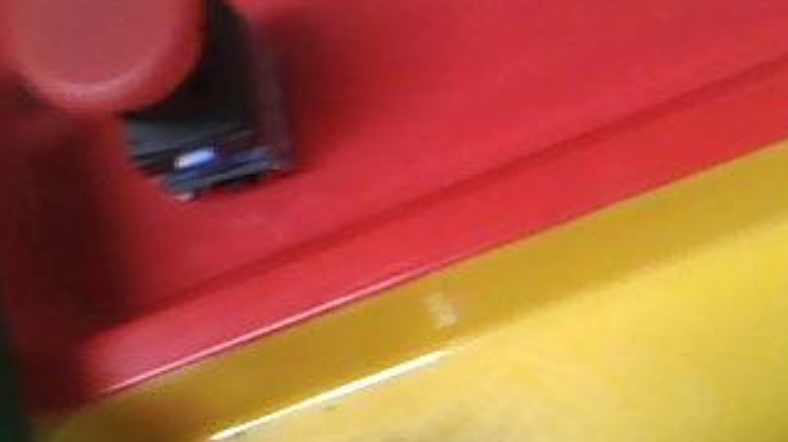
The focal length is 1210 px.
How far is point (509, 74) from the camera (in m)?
0.29
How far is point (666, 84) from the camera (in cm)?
28.4
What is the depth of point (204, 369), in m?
0.27
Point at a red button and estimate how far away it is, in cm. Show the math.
Pixel: (111, 15)
Edge pixels: (15, 15), (202, 15)
Size in pixels = 202 − 15 = 187 px
Real size ≈ 3.6 cm
Depth = focal length × real size / size in pixels = 1210 × 3.6 / 187 = 23.3 cm
